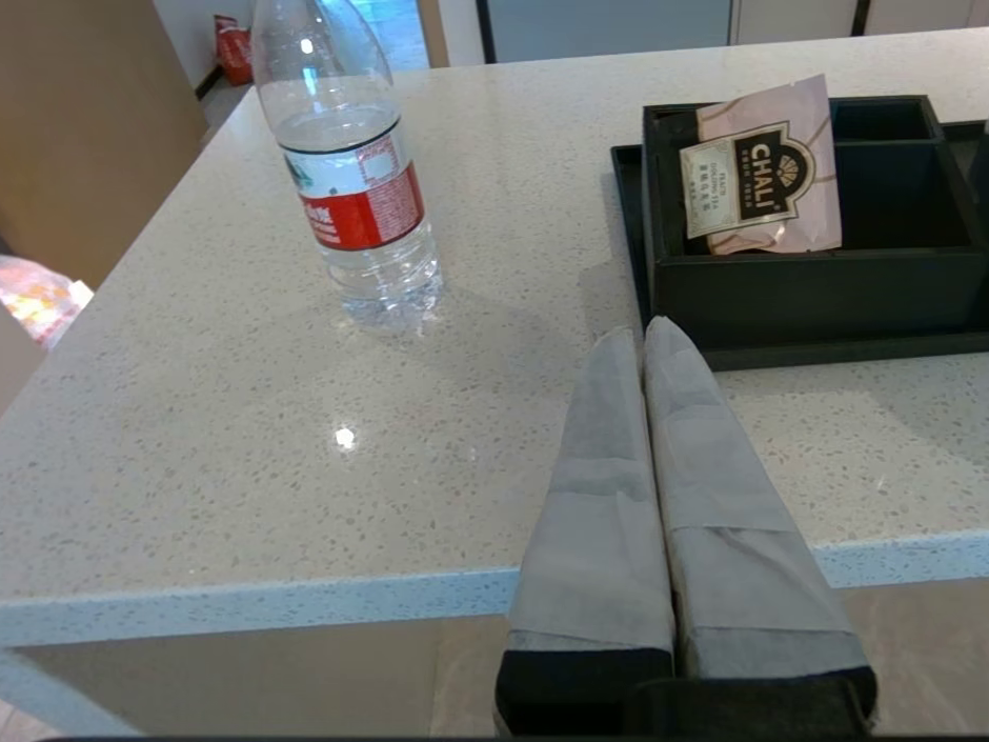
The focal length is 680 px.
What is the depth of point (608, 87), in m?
0.66
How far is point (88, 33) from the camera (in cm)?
192.3
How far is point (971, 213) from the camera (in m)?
0.35
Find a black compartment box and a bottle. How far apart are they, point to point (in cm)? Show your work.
Black compartment box: at (891, 285), depth ~ 34.0 cm
Bottle: at (320, 66), depth ~ 29.0 cm
Gap across the image ~ 28.2 cm
Depth gap = 34.0 - 29.0 = 5.0 cm
Total distance = sqrt(gap across the image**2 + depth gap**2) = sqrt(28.2**2 + 5.0**2) = 28.6 cm
